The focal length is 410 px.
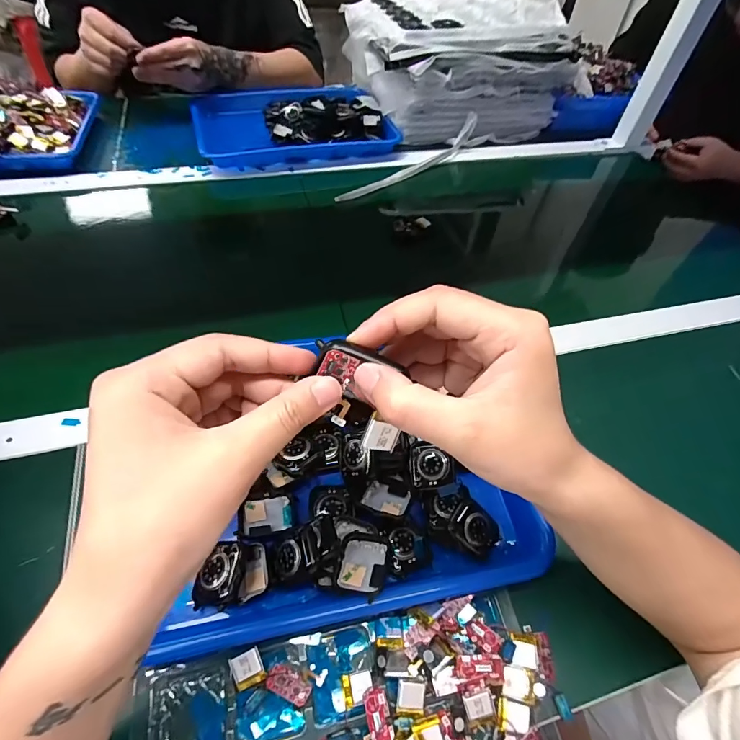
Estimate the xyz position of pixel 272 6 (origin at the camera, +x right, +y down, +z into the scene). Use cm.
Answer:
(-19.0, -71.3, 86.9)

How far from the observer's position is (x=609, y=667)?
0.278 m

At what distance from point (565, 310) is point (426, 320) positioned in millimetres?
901

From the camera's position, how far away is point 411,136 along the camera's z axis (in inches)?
29.20

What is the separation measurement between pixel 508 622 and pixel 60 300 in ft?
2.906

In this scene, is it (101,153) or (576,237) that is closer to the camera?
(101,153)

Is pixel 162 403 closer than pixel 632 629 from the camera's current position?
Yes

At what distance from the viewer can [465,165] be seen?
76.3 cm

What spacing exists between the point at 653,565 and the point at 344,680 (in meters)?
0.205

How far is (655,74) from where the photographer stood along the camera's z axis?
2.311 ft

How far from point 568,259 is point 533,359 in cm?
89.1

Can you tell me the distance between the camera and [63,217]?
2.577ft

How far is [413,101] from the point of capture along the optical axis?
0.704m

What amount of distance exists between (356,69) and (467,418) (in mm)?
884

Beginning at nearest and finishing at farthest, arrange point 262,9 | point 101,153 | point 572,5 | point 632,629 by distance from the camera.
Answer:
1. point 632,629
2. point 101,153
3. point 262,9
4. point 572,5

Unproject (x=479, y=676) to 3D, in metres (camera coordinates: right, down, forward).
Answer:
(0.072, 0.201, 0.254)

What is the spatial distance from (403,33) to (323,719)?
2.819 ft

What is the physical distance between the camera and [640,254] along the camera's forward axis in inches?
41.66

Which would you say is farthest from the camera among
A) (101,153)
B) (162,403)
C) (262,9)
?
(262,9)

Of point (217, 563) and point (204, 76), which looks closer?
point (217, 563)

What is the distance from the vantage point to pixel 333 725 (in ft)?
0.822

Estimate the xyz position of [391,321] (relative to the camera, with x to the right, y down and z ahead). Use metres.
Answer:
(0.009, -0.020, 0.176)

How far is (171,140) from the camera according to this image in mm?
753
